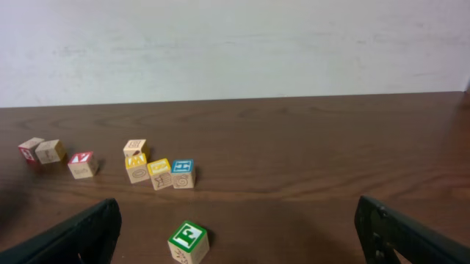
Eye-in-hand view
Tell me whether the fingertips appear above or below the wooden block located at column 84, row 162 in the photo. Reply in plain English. In the photo, the fingertips are below the wooden block located at column 84, row 162.
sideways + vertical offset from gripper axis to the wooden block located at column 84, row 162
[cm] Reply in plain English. Shift 23.0 centimeters left and 12.4 centimeters down.
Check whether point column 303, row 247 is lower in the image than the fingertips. Yes.
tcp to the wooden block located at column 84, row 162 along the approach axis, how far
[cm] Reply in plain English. Close to 23.7 centimeters.
